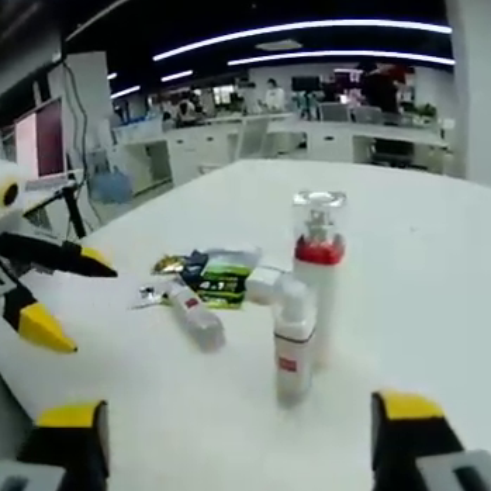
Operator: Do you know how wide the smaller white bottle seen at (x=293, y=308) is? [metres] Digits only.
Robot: 0.029
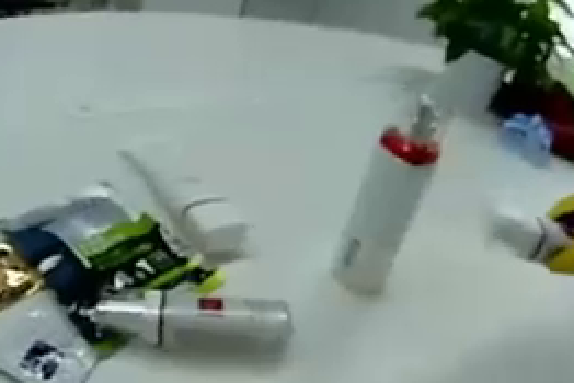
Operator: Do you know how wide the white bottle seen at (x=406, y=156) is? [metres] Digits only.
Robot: 0.041
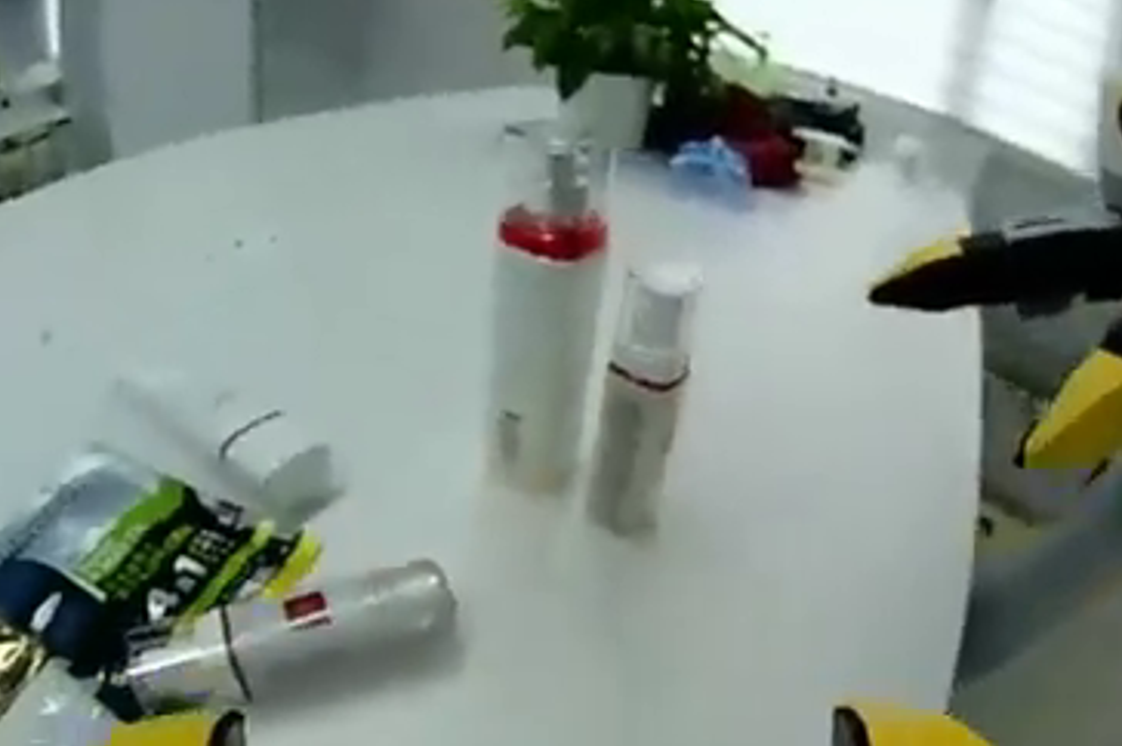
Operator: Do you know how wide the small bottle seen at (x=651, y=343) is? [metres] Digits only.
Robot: 0.029
